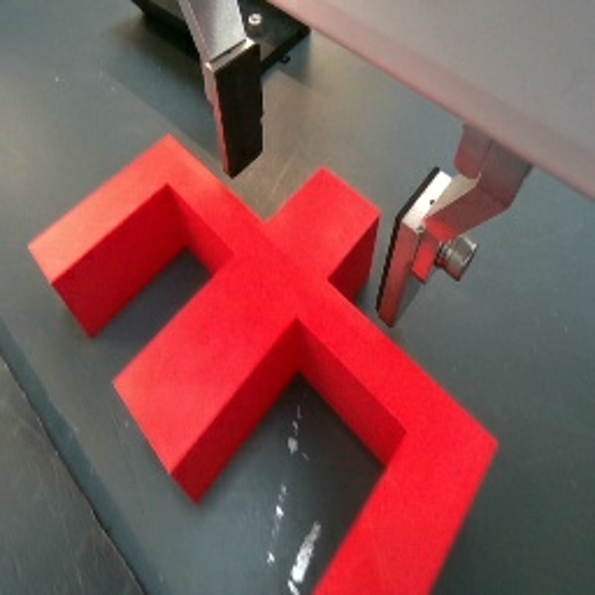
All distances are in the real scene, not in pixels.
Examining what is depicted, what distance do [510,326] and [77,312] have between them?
17.5cm

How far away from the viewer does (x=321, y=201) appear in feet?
0.46

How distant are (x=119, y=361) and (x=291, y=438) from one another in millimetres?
75

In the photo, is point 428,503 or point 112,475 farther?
point 112,475

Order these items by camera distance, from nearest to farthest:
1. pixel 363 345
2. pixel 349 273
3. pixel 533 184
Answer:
pixel 363 345
pixel 349 273
pixel 533 184

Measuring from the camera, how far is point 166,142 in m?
0.16

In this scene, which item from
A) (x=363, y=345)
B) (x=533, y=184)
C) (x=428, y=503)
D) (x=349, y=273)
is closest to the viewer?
(x=428, y=503)

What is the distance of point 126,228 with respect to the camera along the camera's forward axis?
14.3cm

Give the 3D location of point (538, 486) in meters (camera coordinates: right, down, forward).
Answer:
(0.084, 0.048, 0.122)

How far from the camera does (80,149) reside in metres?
0.21

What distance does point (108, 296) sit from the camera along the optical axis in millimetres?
151

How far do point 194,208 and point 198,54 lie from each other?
14.8 cm

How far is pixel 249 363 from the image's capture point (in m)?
0.11

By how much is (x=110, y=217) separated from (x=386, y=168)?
0.443 feet

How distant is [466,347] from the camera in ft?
0.48

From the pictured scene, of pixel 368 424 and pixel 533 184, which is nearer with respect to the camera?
pixel 368 424

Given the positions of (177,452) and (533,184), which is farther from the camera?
(533,184)

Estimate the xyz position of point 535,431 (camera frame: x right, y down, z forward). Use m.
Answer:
(0.088, 0.036, 0.130)

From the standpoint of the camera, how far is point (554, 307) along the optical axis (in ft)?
0.50

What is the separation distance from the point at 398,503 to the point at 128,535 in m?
0.09

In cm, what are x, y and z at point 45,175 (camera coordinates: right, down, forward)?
(-13.7, -5.1, 20.0)

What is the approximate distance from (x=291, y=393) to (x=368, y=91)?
156 mm

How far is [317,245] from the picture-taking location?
0.13 meters
